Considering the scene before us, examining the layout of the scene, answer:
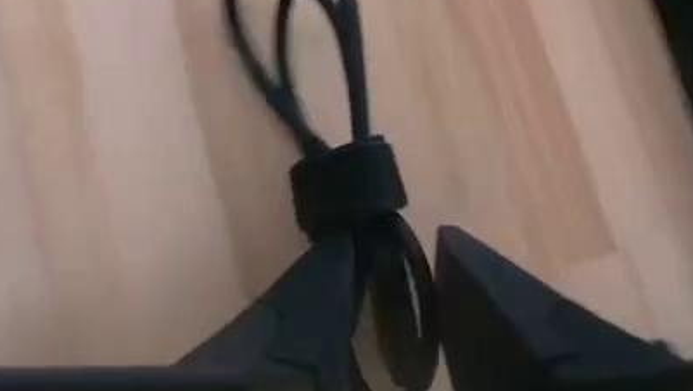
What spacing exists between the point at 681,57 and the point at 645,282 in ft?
0.211

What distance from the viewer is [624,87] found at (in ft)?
0.493

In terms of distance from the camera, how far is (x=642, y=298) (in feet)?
0.464

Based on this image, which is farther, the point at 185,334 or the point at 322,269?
the point at 185,334

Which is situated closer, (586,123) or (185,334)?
(185,334)

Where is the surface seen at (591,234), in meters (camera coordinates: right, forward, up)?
(0.061, 0.141, -0.010)

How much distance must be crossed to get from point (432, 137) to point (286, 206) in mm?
39

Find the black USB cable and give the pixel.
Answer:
(341, 177)

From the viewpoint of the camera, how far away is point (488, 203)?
0.135 metres

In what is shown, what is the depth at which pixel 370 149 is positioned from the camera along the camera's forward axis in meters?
0.105

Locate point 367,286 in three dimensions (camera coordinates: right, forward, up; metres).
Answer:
(0.004, 0.111, -0.018)

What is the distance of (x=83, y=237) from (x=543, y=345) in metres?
0.089

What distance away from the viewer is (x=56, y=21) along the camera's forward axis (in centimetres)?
11.7

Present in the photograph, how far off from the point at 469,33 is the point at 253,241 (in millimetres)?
75

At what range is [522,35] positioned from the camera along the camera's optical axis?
0.145 meters

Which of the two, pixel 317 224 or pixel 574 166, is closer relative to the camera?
pixel 317 224

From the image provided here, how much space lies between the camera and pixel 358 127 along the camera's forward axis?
4.31 inches

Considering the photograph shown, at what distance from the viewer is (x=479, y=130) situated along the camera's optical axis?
0.137 m
